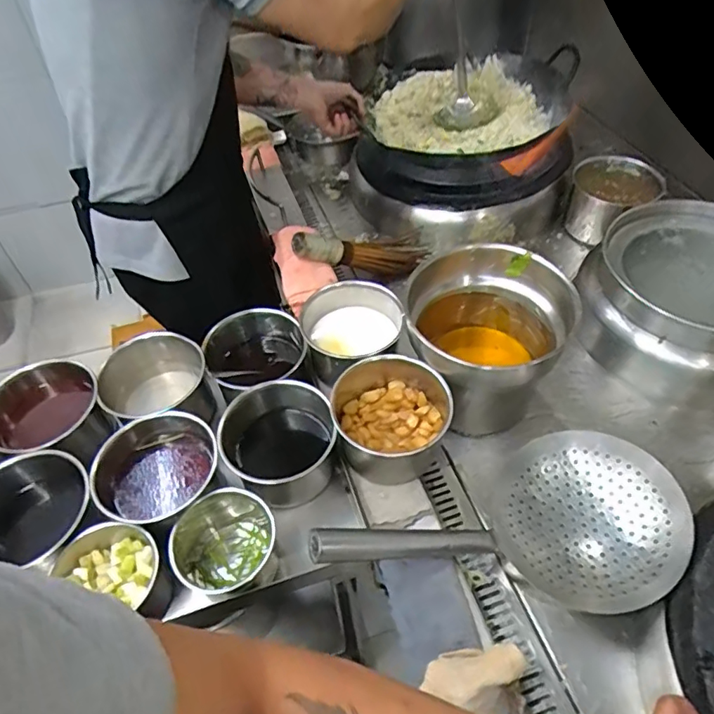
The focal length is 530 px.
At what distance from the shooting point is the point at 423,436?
73.3 centimetres

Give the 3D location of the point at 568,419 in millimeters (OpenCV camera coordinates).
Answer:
(338, 100, 849)

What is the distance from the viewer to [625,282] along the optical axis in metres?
0.871

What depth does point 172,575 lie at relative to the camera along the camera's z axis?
2.081ft

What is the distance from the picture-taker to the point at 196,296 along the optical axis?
125.4 cm

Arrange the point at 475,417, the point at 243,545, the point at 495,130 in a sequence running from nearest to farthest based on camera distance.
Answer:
the point at 243,545
the point at 475,417
the point at 495,130

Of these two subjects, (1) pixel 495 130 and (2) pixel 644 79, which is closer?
(1) pixel 495 130

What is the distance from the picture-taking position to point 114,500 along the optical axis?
0.706 meters

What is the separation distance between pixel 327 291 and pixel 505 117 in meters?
0.574

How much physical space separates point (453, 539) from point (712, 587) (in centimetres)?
27.7

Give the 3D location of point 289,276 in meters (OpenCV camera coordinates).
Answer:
(-0.121, -0.144, 0.946)

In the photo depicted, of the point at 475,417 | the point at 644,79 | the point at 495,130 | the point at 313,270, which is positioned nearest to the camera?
the point at 475,417

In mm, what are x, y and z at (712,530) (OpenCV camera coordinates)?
(418, 204, 623)

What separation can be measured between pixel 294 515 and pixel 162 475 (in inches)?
7.44

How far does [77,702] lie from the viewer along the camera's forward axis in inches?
8.40

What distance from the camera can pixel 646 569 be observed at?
0.648m

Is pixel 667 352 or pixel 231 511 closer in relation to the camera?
pixel 231 511

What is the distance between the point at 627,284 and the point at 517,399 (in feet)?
0.933

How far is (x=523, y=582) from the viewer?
71.0 centimetres

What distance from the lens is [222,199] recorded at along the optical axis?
37.91 inches

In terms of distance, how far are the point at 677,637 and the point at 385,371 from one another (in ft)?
1.515

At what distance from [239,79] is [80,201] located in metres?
0.333

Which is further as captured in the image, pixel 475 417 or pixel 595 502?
pixel 475 417
